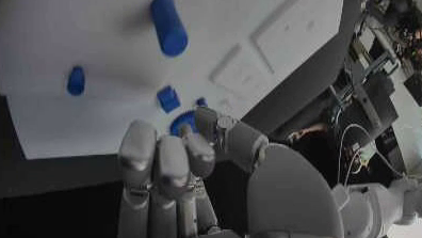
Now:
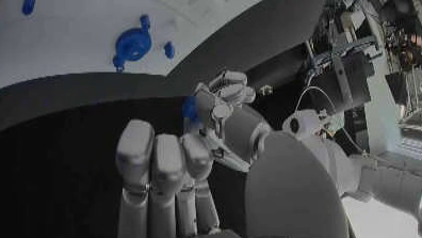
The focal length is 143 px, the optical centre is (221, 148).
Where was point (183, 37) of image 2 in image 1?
[232, 113]
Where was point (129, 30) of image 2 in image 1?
[185, 113]
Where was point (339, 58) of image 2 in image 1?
[360, 87]
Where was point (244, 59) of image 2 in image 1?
[279, 118]
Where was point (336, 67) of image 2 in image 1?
[359, 97]
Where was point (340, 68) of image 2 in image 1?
[364, 97]
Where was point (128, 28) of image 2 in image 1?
[184, 111]
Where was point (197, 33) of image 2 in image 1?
[244, 107]
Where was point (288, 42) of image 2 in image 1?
[317, 91]
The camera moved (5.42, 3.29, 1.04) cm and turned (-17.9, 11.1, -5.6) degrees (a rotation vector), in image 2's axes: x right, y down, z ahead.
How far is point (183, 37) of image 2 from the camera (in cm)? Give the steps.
Match in image 1: (232, 113)
Lens distortion: too large to triangulate
Depth: about 25.3 cm
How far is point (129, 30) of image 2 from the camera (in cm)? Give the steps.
Match in image 1: (185, 113)
Lens distortion: too large to triangulate
Depth: about 16.4 cm
